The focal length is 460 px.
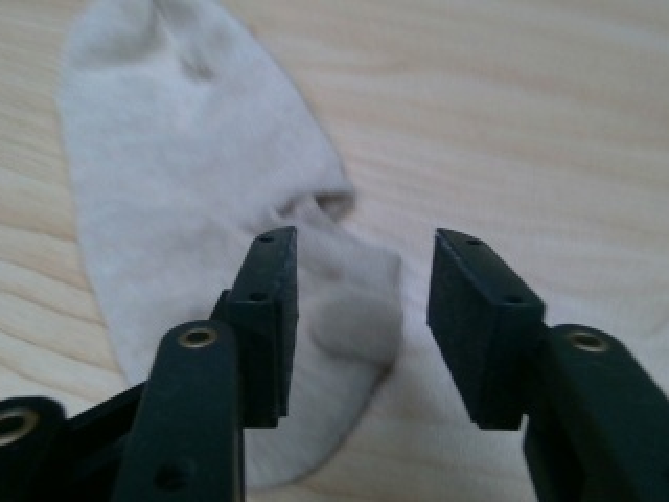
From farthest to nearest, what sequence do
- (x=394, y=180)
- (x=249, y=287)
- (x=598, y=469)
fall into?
(x=394, y=180), (x=249, y=287), (x=598, y=469)

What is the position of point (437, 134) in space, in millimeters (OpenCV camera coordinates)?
(36, -41, 160)

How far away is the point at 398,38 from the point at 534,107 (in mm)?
60

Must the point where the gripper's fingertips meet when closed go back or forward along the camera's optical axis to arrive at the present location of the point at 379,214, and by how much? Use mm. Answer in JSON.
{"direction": "forward", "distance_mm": 33}

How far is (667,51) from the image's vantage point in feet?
0.58

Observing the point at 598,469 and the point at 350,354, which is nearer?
the point at 598,469

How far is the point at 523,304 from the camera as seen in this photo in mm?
72

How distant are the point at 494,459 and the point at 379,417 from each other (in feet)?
0.10

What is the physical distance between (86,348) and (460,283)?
0.346 feet

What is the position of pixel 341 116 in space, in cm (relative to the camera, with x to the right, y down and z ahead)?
(0.3, -4.9, 16.5)

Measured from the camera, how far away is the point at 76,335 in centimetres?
13.0

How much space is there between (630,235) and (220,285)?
126 mm

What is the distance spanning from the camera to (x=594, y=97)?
0.17m

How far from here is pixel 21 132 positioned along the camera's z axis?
0.17m

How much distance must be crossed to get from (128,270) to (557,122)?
0.502ft

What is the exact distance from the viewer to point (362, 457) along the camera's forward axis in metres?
0.11

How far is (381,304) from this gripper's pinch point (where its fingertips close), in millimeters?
22

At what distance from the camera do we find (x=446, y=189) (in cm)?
15.0

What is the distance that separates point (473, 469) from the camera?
0.11 m

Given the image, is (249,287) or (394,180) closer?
(249,287)

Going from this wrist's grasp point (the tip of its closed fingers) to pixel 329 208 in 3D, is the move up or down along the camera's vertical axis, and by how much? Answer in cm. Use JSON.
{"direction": "up", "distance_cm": 2.0}

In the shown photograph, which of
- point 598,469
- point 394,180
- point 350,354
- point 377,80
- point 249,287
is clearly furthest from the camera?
point 377,80

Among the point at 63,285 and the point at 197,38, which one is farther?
the point at 197,38

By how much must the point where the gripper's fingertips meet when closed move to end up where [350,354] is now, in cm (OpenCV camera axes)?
(-0.3, 2.2, 1.3)

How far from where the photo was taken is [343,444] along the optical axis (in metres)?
0.12

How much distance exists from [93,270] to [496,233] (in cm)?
12.6

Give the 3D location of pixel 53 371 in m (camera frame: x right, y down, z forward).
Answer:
(-0.079, 0.034, 0.125)
